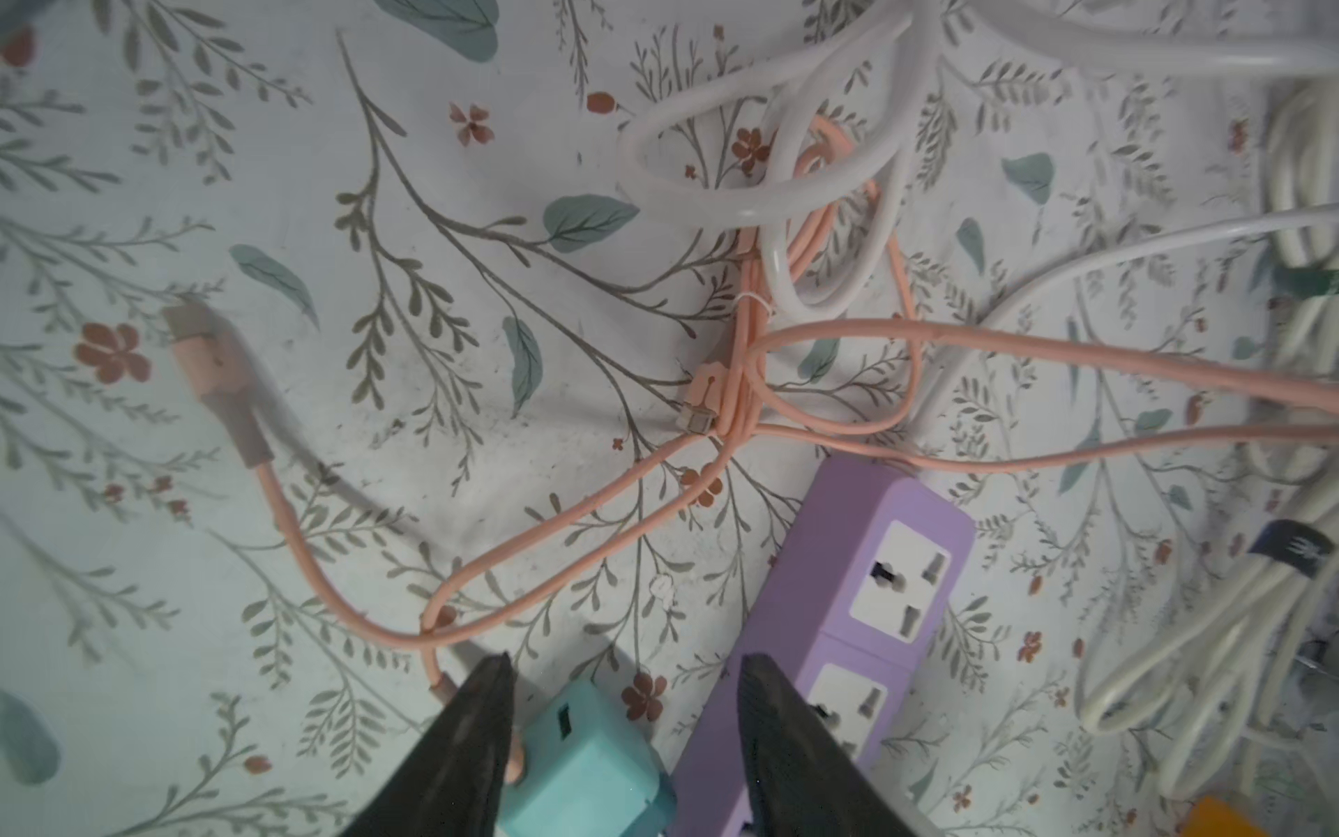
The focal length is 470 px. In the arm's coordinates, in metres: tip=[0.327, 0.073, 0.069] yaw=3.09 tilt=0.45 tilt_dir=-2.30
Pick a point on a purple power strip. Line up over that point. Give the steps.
Purple power strip: at (872, 518)
Spot straight below the gripper: (584, 559)
Offset right in the image ≈ 0.085 m
Offset up in the image ≈ 0.013 m
Image right, in the arm's axes = (cos(yaw), sin(yaw)) = (cos(3.09), sin(3.09)) = (-0.999, 0.052)
Image up, in the arm's axes = (-sin(yaw), cos(yaw)) = (-0.052, -0.999)
Move = offset right × image right + offset up × image up = 0.085 × (-0.999, 0.052) + 0.013 × (-0.052, -0.999) = (-0.086, -0.009) m
Target = tip + move = (0.327, 0.073) + (-0.086, -0.009) = (0.241, 0.064) m
Length of the move = √((-0.086)² + (-0.009)²) = 0.086 m
Lined up before moving (within 0.02 m)? 0.086 ≥ 0.02, so no
